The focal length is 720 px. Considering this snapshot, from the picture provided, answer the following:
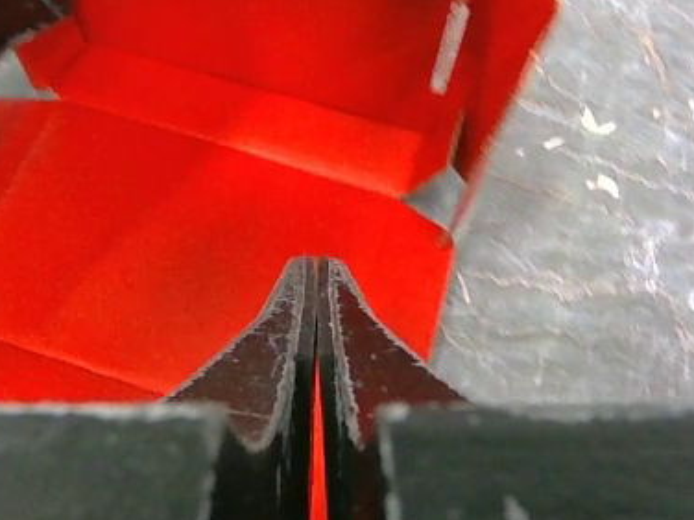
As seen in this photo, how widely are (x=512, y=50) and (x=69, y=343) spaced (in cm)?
14.6

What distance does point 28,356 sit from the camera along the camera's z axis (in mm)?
205

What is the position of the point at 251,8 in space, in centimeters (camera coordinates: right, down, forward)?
(-2.7, -7.1, 19.7)

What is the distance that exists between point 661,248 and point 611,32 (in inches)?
3.42

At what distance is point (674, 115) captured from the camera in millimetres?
261

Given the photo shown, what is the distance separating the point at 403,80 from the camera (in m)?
0.214

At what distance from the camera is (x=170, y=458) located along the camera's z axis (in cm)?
3.4

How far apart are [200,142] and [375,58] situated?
64 mm

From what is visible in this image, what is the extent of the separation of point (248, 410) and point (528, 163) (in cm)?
18.9

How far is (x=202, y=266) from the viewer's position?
218 mm

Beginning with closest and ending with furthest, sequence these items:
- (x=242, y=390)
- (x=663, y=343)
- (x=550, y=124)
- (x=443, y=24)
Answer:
(x=242, y=390) < (x=443, y=24) < (x=663, y=343) < (x=550, y=124)

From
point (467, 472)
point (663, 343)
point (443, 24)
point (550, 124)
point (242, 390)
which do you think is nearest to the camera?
point (467, 472)

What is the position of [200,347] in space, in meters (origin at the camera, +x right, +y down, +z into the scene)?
(-0.042, 0.025, 0.211)

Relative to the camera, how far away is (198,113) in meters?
0.232

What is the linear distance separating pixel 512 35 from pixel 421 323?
0.090 metres

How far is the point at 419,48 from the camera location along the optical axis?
199 millimetres

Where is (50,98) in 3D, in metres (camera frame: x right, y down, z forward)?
(-0.098, -0.053, 0.232)

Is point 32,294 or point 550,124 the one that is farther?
point 550,124

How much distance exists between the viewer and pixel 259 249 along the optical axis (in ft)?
0.728

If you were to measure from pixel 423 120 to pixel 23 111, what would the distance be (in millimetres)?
130

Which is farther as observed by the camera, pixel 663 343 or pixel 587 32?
pixel 587 32

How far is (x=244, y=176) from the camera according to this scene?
0.229 meters

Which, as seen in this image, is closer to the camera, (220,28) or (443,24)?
(443,24)
